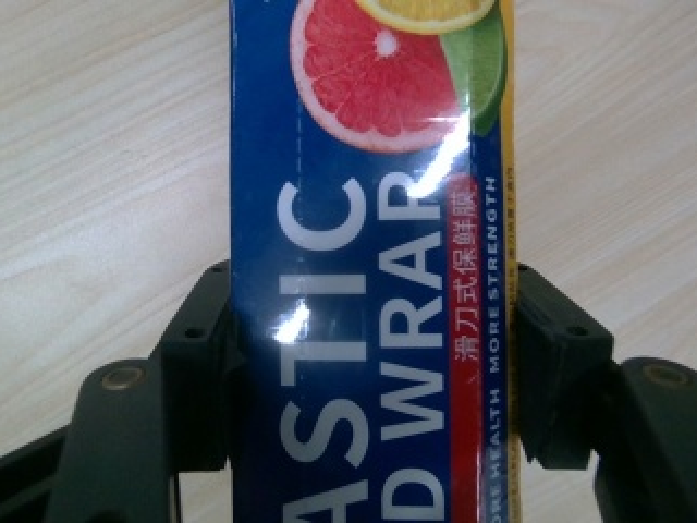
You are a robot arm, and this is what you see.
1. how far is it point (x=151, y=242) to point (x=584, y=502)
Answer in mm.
approx. 229 millimetres
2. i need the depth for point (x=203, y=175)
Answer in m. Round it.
approx. 0.19 metres
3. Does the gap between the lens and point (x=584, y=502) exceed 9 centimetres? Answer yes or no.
yes
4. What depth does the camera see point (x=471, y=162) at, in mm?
approx. 68 millimetres
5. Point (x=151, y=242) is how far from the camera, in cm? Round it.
approx. 18 centimetres
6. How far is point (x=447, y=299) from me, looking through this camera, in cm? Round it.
approx. 7 centimetres
